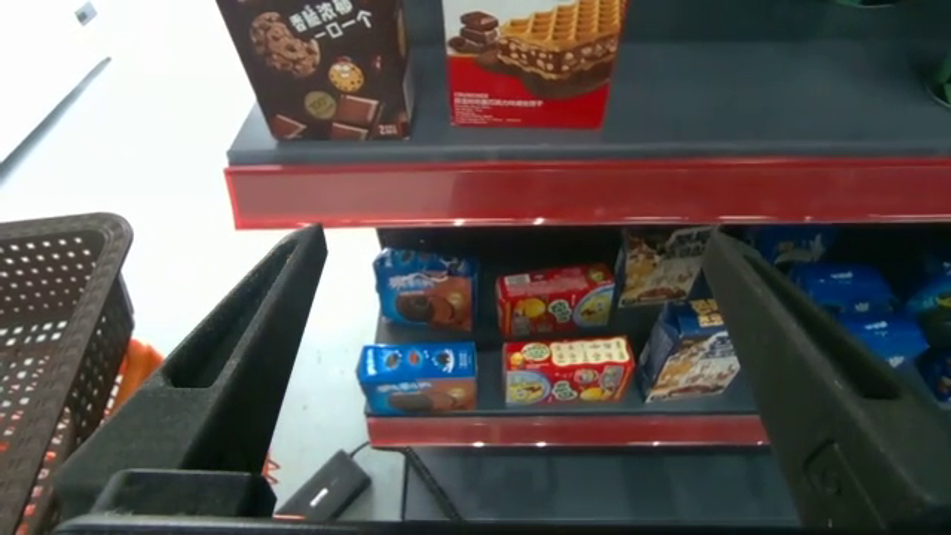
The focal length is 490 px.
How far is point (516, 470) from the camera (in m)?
0.901
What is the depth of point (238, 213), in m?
0.306
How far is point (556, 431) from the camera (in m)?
0.592
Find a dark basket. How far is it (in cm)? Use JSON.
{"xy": [64, 299], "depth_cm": 36.6}
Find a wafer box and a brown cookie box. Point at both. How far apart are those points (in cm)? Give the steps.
Wafer box: at (529, 46), depth ~ 26.3 cm
Brown cookie box: at (321, 46), depth ~ 25.6 cm
Gap across the image ~ 11.1 cm
Depth gap = 26.3 - 25.6 = 0.7 cm
Distance = sqrt(gap across the image**2 + depth gap**2) = sqrt(11.1**2 + 0.7**2) = 11.1 cm
